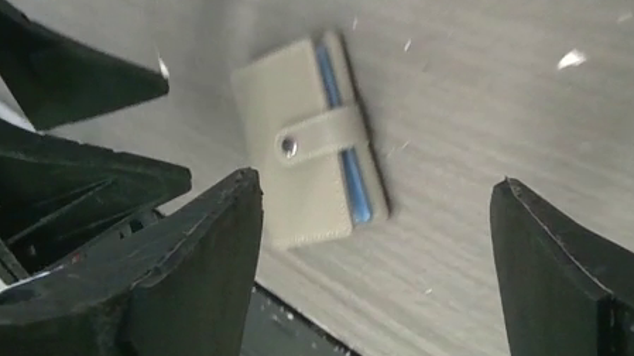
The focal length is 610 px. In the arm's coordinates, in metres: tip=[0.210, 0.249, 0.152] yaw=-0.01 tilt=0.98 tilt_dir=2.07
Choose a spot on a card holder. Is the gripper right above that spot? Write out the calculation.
Card holder: at (294, 89)
Going straight down, the gripper lands at: (570, 141)
Gap right in the image ≈ -0.141 m
Gap up in the image ≈ 0.021 m
Image right, in the arm's axes = (cos(yaw), sin(yaw)) = (cos(-0.01), sin(-0.01)) = (1.000, -0.010)
Image up, in the arm's axes = (-sin(yaw), cos(yaw)) = (0.010, 1.000)
Move = gap right × image right + gap up × image up = -0.141 × (1.000, -0.010) + 0.021 × (0.010, 1.000) = (-0.141, 0.022) m
Goal = tip + move = (0.210, 0.249) + (-0.141, 0.022) = (0.069, 0.271) m
Length of the move = √((-0.141)² + 0.022²) = 0.143 m
Lined up (within 0.02 m)? 0.143 ≥ 0.02, so no
